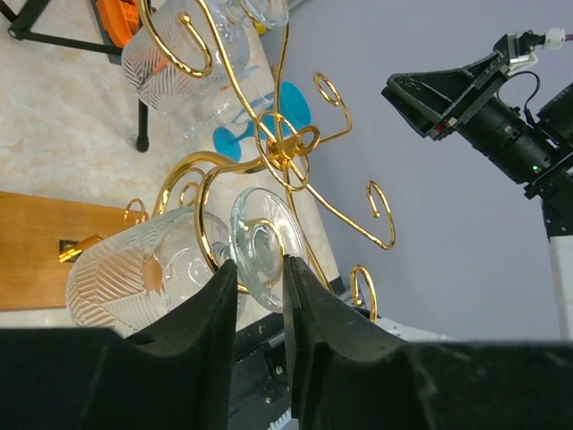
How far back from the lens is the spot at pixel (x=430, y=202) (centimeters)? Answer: The camera is 87.5 centimeters from the spot at pixel (x=430, y=202).
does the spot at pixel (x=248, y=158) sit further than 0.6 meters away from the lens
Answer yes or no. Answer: Yes.
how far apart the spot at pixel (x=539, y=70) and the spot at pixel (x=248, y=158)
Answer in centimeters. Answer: They're about 56.4 centimeters apart.
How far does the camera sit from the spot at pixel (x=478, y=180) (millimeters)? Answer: 817 millimeters or so.
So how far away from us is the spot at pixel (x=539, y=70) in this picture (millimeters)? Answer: The spot at pixel (x=539, y=70) sits about 732 millimeters away.
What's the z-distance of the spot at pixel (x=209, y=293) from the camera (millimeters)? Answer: 105 millimeters.
